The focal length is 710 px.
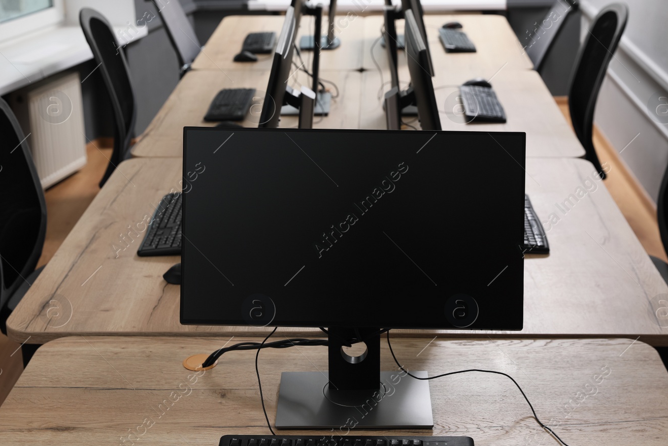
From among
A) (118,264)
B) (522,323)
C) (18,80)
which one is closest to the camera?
(522,323)

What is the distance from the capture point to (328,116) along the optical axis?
2.79m

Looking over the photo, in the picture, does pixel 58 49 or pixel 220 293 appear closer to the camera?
pixel 220 293

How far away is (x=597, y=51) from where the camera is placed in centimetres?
293

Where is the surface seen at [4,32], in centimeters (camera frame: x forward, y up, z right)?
(381, 101, -174)

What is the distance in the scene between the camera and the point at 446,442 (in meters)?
1.12

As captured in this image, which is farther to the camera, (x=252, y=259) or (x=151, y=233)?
(x=151, y=233)

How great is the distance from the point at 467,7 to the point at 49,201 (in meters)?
3.13

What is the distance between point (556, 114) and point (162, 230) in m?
1.64

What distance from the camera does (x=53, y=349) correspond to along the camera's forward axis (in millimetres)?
1400

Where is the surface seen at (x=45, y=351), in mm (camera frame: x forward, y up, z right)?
(1392, -247, -554)

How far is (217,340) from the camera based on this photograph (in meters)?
1.43

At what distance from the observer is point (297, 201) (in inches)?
45.5

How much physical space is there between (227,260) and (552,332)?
0.69m

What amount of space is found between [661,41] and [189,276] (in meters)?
3.15

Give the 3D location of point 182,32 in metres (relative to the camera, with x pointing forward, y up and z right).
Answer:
(3.75, 1.00, -0.79)

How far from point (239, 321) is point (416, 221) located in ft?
1.09

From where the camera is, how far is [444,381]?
1.30 metres

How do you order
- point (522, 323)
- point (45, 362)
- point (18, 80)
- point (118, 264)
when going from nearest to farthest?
point (522, 323) → point (45, 362) → point (118, 264) → point (18, 80)

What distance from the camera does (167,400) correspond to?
1.26m

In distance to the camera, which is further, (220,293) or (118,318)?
(118,318)

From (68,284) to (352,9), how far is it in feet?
12.3

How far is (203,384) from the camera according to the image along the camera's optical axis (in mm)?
1302
